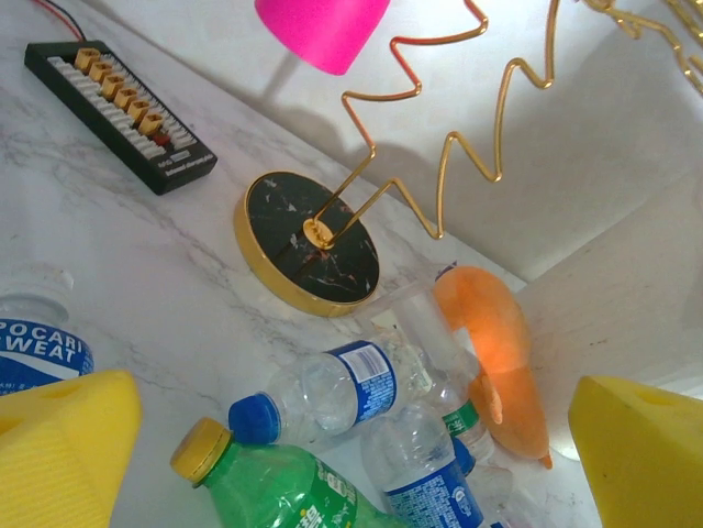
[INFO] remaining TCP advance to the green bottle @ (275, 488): 6.1 cm.
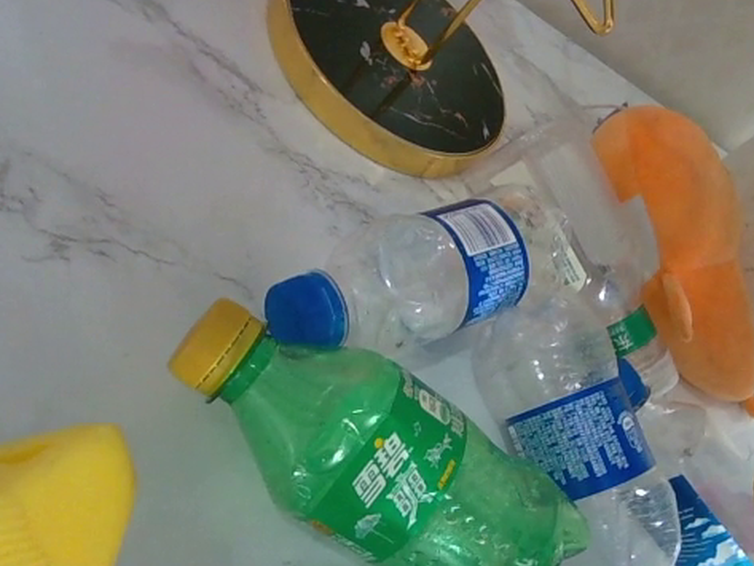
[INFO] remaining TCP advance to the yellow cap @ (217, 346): 8.4 cm.
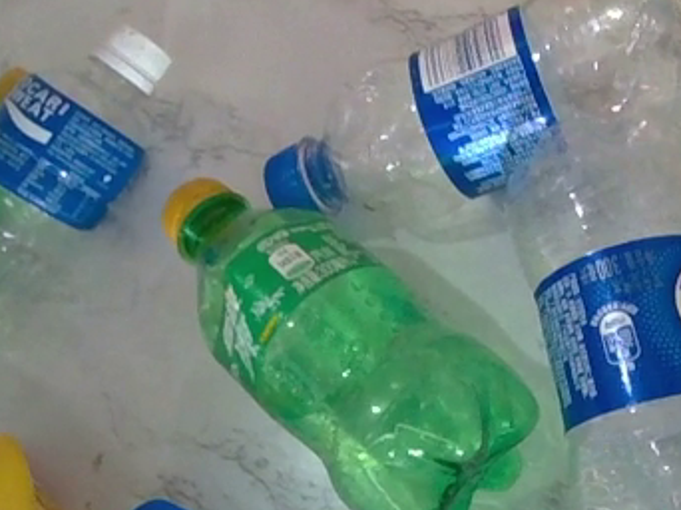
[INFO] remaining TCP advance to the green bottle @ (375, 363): 11.1 cm.
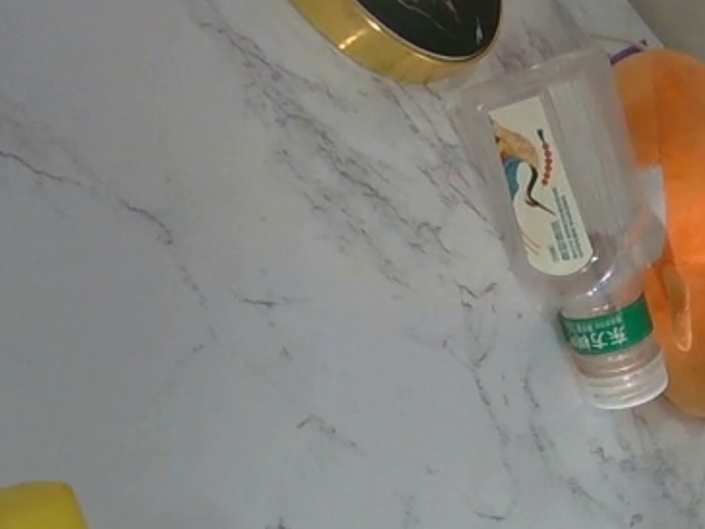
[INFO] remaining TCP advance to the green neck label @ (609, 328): 22.3 cm.
